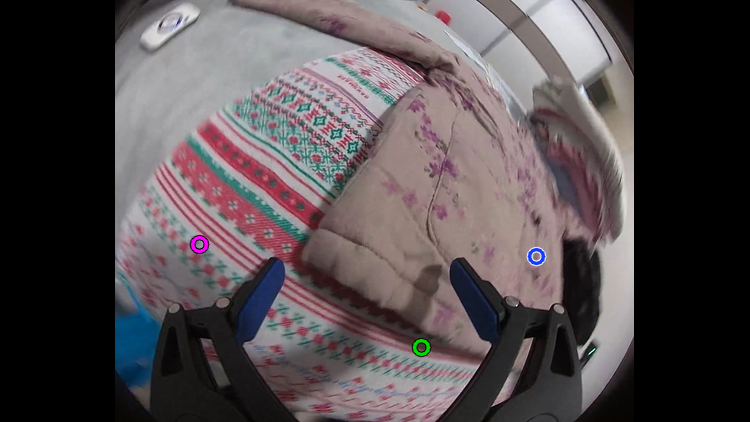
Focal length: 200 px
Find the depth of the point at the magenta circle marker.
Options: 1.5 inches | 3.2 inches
3.2 inches
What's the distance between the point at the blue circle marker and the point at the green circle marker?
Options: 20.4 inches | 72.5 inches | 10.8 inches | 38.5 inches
10.8 inches
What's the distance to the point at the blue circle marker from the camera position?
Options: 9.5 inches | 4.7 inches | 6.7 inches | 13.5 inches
9.5 inches
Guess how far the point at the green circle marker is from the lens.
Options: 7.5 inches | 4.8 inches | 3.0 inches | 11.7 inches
4.8 inches
